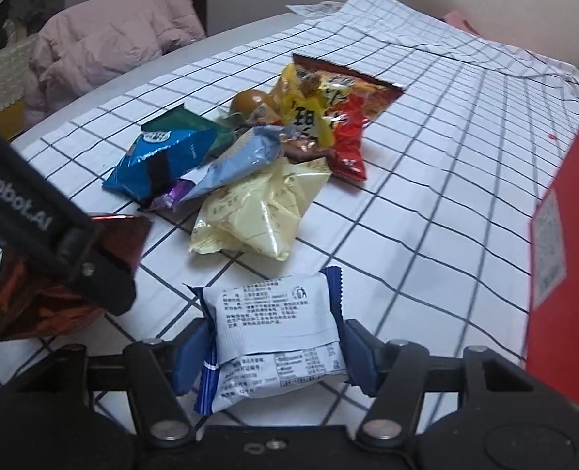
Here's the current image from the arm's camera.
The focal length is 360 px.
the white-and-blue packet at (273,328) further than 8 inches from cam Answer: No
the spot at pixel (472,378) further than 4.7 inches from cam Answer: No
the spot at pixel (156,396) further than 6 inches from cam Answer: No
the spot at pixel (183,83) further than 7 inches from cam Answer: Yes
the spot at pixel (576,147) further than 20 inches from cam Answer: No
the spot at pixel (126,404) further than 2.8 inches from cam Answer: Yes
